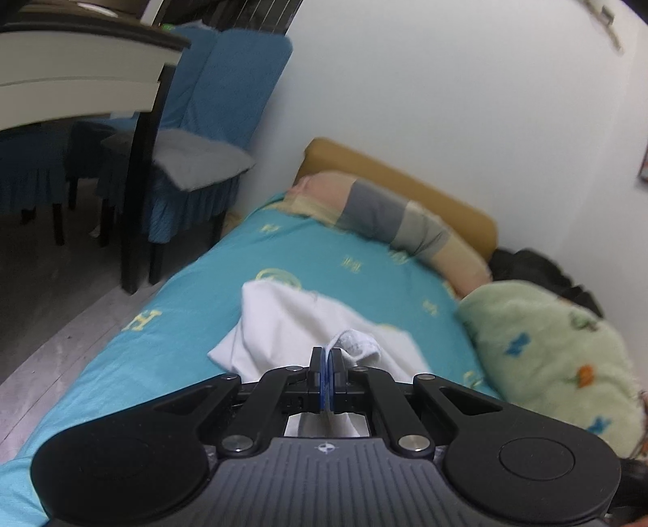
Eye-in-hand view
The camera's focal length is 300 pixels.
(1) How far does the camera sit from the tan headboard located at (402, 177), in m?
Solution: 1.071 meters
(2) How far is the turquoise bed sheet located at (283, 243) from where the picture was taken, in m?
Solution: 0.600 meters
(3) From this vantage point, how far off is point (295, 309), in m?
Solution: 0.339 meters
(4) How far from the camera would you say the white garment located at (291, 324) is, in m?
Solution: 0.330 meters
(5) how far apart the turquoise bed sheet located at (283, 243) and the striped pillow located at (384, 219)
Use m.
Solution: 0.326 meters
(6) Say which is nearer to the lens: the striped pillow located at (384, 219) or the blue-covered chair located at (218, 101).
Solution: the striped pillow
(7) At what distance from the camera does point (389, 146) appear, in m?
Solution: 1.099 meters
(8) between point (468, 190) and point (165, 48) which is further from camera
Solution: point (468, 190)
